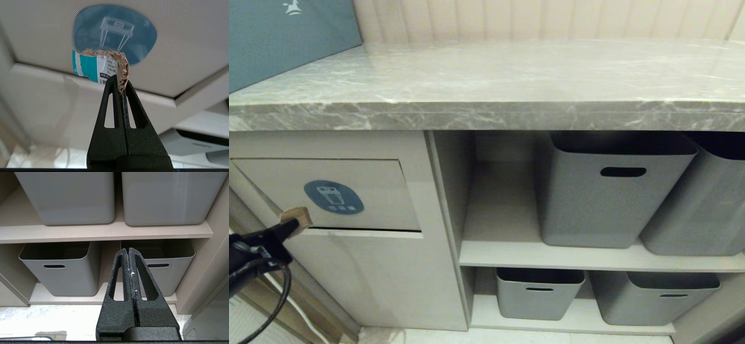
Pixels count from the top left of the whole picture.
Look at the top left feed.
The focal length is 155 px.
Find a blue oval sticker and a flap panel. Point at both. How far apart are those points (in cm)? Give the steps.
Blue oval sticker: pixel (140, 30), depth ≈ 17.8 cm
Flap panel: pixel (190, 36), depth ≈ 17.8 cm
Gap across the image ≈ 5.9 cm
Depth gap = 17.8 - 17.8 = 0.0 cm
Straight-line distance = √(gap across the image² + depth gap²) = √(5.9² + 0.0²) = 5.9 cm
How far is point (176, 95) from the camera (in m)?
0.288
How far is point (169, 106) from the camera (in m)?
0.303
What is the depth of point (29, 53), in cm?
22.8
